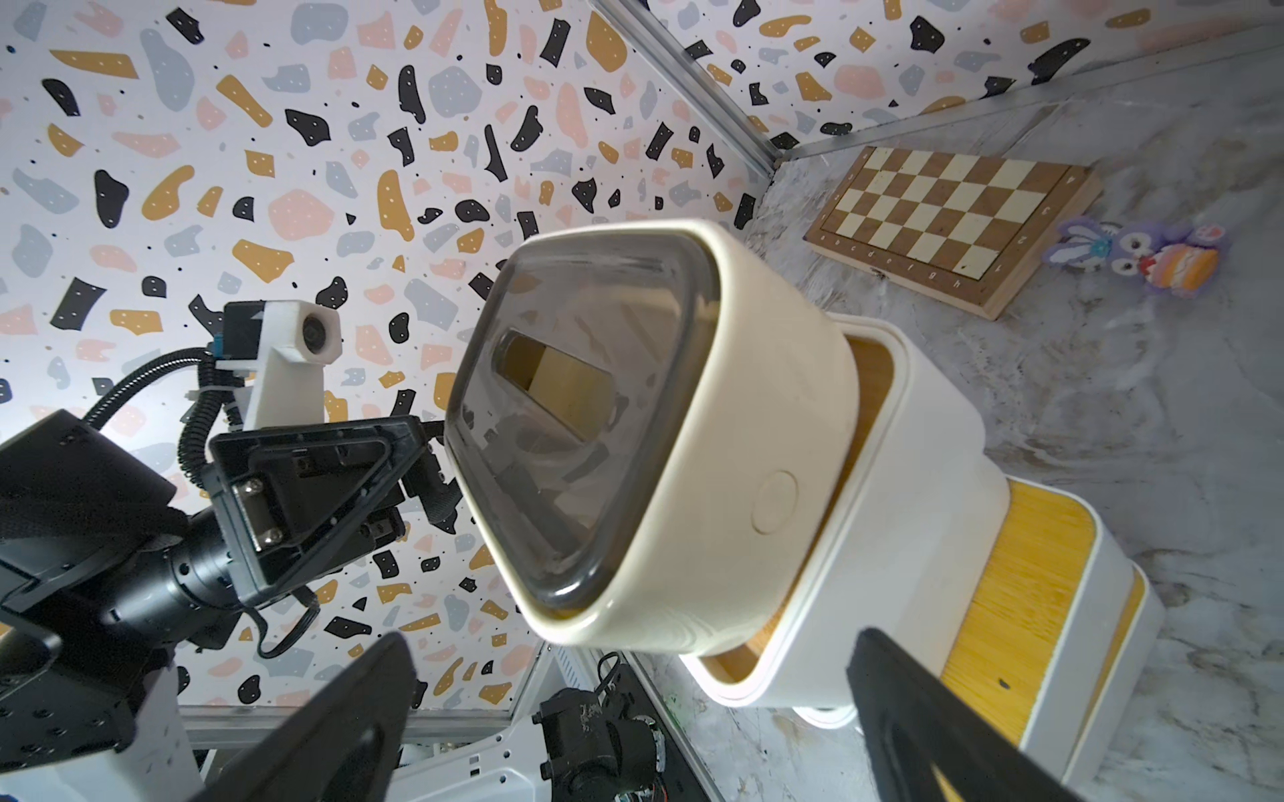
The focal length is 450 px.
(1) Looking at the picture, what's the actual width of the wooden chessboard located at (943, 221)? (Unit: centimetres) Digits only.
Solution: 13.2
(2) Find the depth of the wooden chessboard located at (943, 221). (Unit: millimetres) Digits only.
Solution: 431
